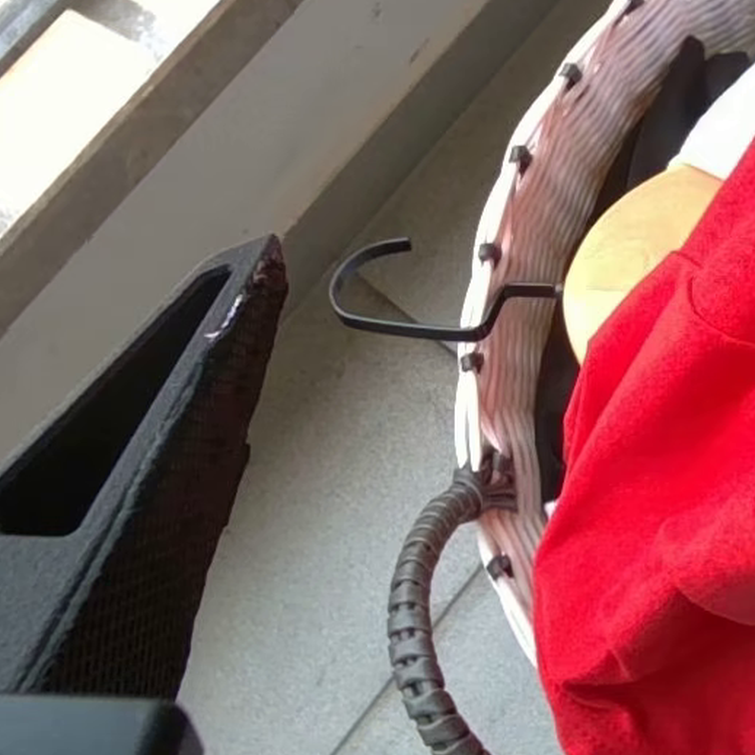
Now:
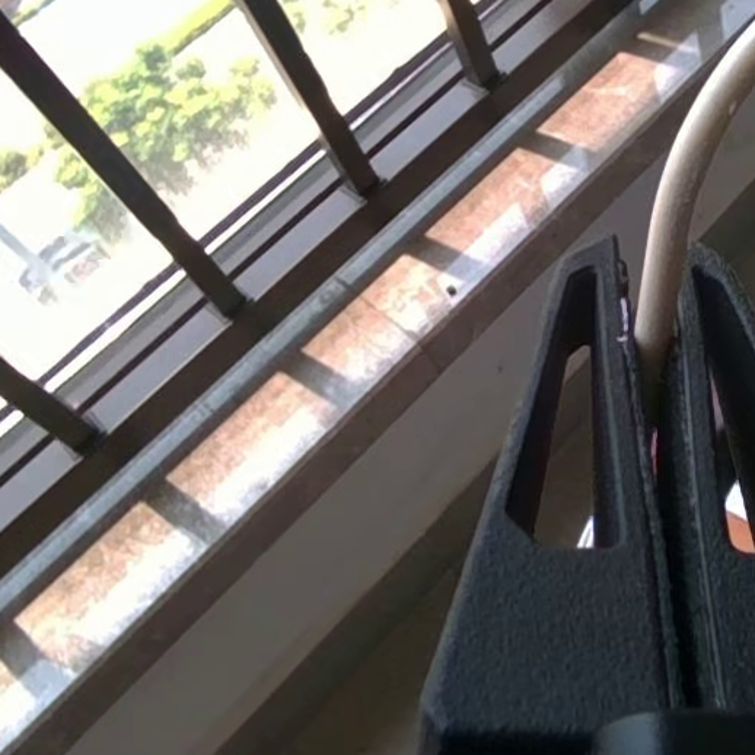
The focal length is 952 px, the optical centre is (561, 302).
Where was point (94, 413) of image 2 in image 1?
out of view
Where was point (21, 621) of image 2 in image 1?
out of view
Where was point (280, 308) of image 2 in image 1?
out of view
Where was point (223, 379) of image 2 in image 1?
out of view
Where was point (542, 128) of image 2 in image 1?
out of view
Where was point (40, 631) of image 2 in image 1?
out of view
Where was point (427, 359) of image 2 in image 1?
out of view
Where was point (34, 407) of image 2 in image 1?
out of view
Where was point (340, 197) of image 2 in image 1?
out of view
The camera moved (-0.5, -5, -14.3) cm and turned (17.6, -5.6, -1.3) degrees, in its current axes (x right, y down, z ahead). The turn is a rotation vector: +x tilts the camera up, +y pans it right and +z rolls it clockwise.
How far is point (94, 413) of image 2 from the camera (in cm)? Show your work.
Same point in image 1: out of view, so can't triangulate
Depth ≈ 65.0 cm
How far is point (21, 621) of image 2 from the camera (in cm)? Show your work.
Same point in image 1: out of view, so can't triangulate
Depth ≈ 63.6 cm
